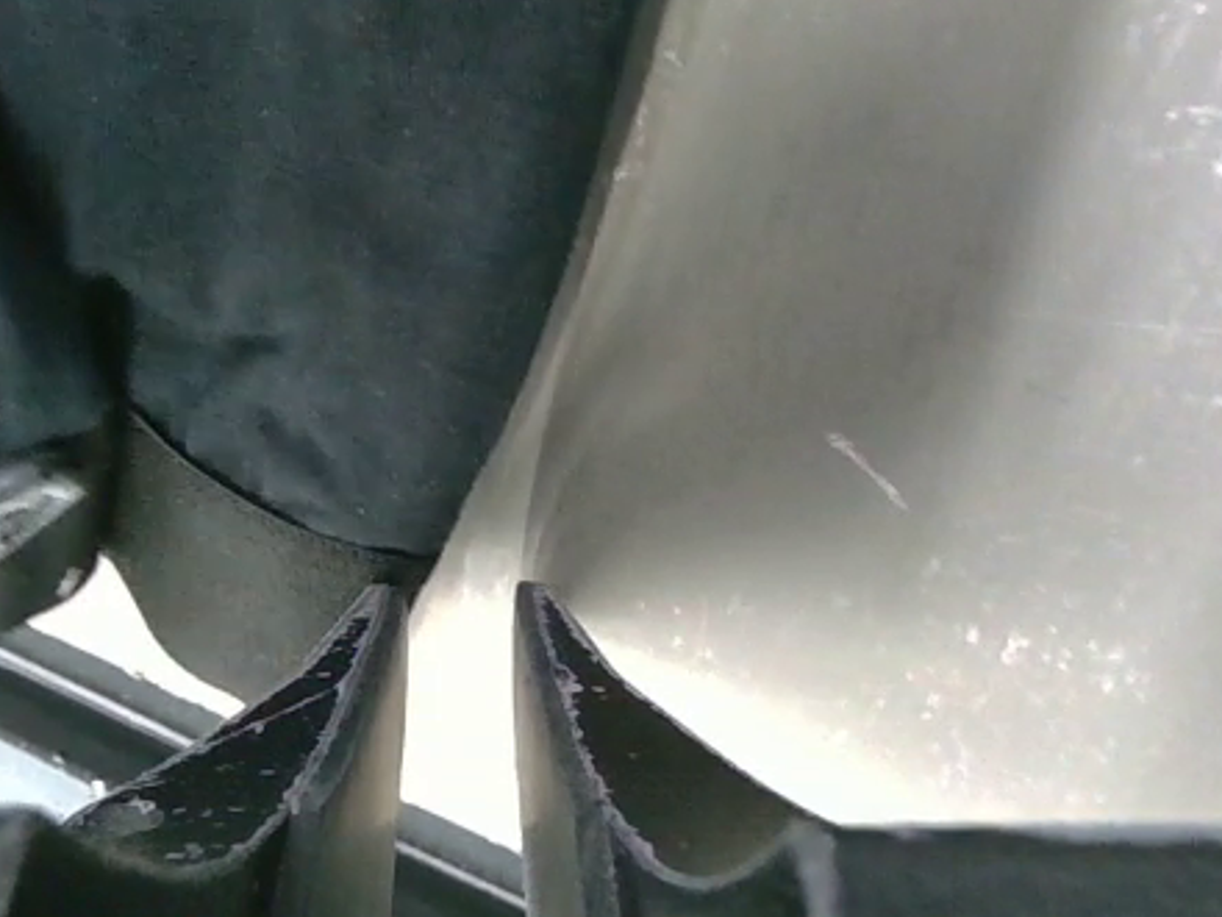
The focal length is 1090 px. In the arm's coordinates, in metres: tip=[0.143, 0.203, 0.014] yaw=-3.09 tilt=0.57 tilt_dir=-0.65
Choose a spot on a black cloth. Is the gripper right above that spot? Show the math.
Black cloth: at (320, 143)
Spot straight below the gripper: (481, 576)
Error right in the image ~ -0.014 m
Error up in the image ~ 0.062 m
Image right, in the arm's axes = (cos(yaw), sin(yaw)) = (cos(-3.09), sin(-3.09)) = (-0.999, -0.052)
Image up, in the arm's axes = (-sin(yaw), cos(yaw)) = (0.052, -0.999)
Move = error right * image right + error up * image up = -0.014 * (-0.999, -0.052) + 0.062 * (0.052, -0.999) = (0.017, -0.061) m
Target = tip + move = (0.143, 0.203) + (0.017, -0.061) = (0.160, 0.142) m
Distance to move = sqrt(0.017**2 + (-0.061)**2) = 0.063 m
Lined up (within 0.02 m)? 0.063 >= 0.02, so no
